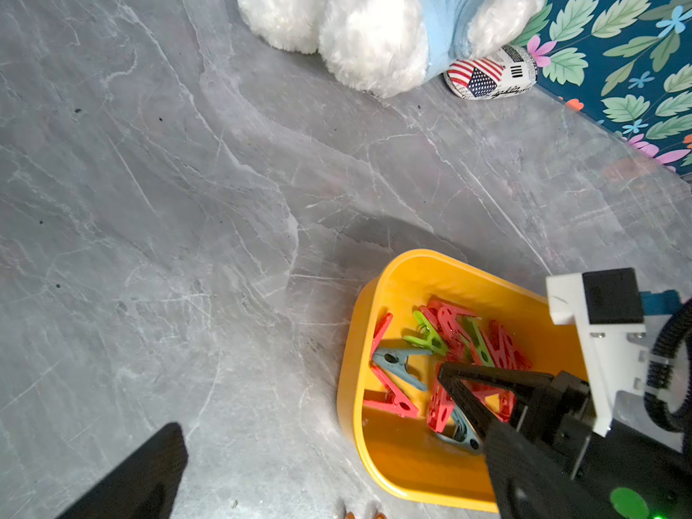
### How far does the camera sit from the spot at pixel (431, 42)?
Roughly 0.276 metres.

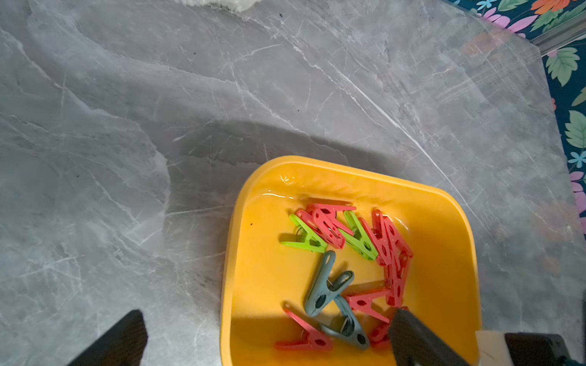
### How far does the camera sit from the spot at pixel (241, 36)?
Roughly 0.270 metres.

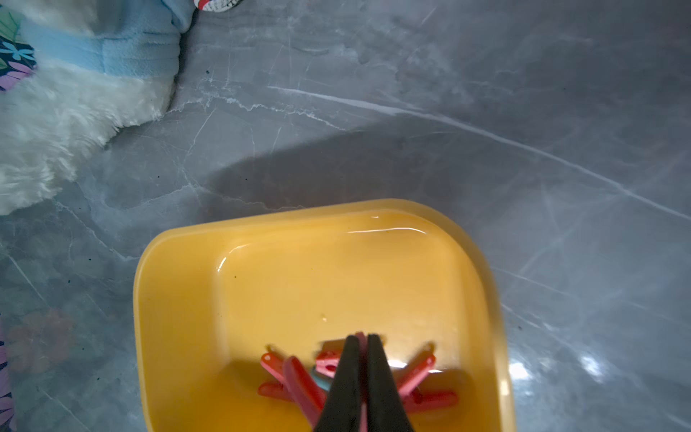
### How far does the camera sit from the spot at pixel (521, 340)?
Roughly 0.161 metres.

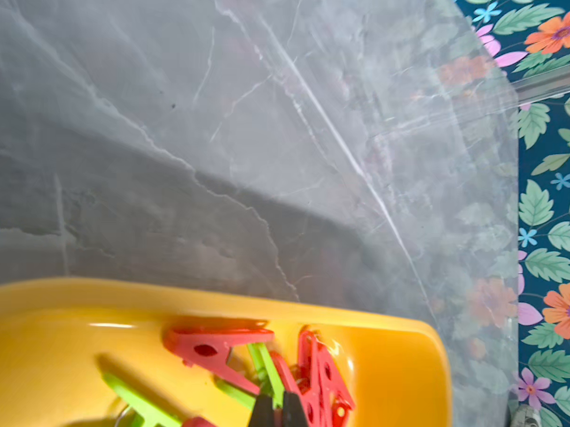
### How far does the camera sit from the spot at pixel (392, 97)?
Roughly 0.286 metres.

